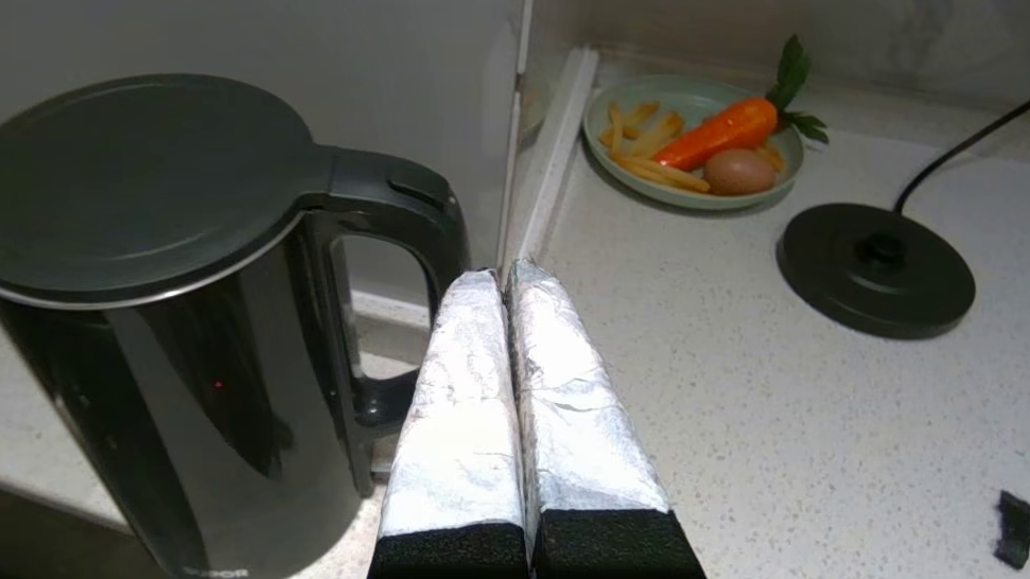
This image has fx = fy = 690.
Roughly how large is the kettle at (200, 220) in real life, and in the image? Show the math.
Physical span: about 22.8 cm
Opposite edges: (108, 81), (369, 474)
Apparent span = sqrt((369 - 108)^2 + (474 - 81)^2) = 472 px
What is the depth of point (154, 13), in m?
0.350
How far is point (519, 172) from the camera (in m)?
0.376
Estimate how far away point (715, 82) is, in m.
0.683
